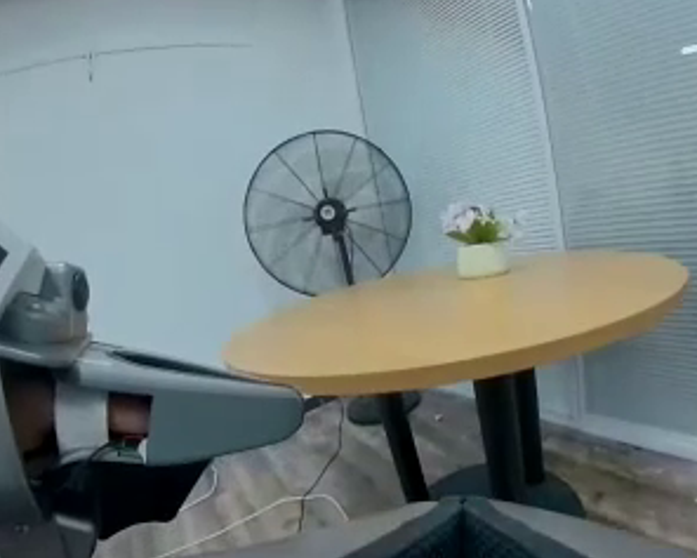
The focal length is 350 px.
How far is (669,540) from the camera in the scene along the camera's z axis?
20.15 inches

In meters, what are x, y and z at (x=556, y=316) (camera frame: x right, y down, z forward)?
(0.244, 0.042, 0.367)

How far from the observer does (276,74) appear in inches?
78.10

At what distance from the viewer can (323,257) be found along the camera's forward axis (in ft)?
5.858

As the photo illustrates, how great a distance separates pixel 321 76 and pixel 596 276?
2033mm

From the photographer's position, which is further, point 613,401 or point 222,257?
point 222,257

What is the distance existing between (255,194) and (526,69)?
123.7 cm

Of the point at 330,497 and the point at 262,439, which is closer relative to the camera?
the point at 262,439

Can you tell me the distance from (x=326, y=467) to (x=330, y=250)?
1.006 m

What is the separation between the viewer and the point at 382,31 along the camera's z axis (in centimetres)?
170.3

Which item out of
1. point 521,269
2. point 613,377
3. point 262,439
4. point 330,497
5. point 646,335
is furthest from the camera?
point 330,497

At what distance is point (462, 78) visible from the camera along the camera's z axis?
1317 millimetres

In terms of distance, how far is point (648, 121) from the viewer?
73.1 cm

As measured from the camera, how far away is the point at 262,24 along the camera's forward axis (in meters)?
1.963

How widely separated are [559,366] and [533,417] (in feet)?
1.340

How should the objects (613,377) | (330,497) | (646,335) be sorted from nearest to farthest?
(646,335), (613,377), (330,497)

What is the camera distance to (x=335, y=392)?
380 millimetres

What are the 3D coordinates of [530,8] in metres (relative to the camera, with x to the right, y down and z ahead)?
(0.547, -0.965, 0.974)

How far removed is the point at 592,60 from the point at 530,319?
3.268ft

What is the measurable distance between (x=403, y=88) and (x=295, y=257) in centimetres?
96.5

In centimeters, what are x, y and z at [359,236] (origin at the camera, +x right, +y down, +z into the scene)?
(4.9, -20.9, 178.6)

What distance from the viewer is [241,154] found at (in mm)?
1930

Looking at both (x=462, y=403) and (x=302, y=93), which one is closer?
(x=462, y=403)
